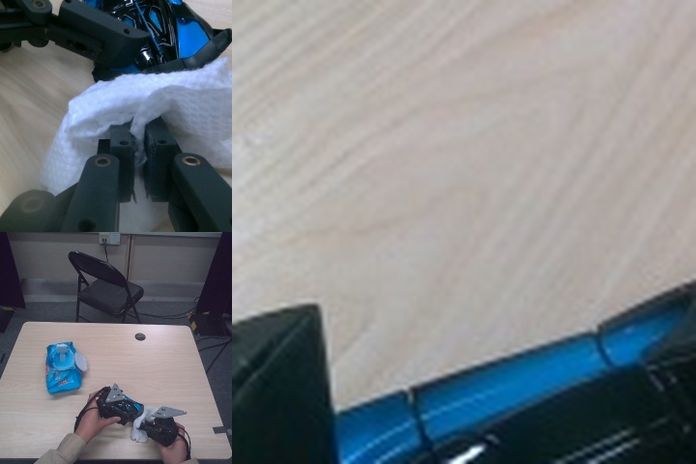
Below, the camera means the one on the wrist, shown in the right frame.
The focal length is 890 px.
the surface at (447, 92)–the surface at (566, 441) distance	10.8 cm
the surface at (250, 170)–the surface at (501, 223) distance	5.0 cm
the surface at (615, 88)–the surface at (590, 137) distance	1.6 cm
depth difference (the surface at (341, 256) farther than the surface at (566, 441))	6.8 cm
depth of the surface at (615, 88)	18.1 cm
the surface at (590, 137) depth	17.2 cm
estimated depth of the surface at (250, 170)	17.7 cm
